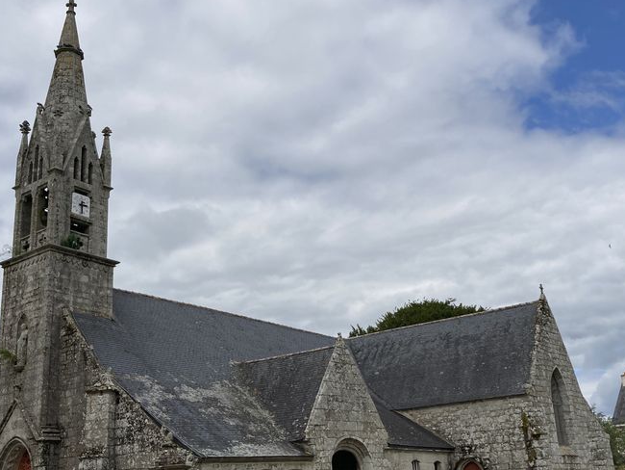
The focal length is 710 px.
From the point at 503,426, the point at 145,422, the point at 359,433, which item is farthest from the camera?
the point at 503,426

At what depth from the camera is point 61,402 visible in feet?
70.6

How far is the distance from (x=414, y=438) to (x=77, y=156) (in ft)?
52.8

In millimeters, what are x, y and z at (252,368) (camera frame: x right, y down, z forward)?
(-2204, 4888, 25705)

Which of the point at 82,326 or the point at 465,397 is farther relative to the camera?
the point at 465,397

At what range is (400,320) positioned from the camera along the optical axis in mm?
46170

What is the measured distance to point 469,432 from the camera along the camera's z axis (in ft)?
90.7

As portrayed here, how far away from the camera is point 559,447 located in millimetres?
27158

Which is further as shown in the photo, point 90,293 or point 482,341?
point 482,341

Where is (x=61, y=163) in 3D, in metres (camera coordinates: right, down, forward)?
(-8.67, -2.46, 24.30)

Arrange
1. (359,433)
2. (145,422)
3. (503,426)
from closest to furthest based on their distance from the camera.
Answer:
1. (145,422)
2. (359,433)
3. (503,426)

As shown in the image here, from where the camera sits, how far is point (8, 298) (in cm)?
2383

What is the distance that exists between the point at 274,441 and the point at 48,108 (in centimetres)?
1444

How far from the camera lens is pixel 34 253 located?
76.0 feet

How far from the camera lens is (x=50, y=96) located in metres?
25.8

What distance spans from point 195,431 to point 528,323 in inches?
607

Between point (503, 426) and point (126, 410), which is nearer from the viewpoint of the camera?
point (126, 410)

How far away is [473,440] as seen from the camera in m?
27.5

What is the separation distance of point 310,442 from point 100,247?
390 inches

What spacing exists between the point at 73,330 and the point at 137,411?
4.08 metres

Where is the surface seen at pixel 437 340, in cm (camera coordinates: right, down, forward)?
(566, 477, 3186)

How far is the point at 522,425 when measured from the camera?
26.1 m

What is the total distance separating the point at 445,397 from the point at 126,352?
527 inches
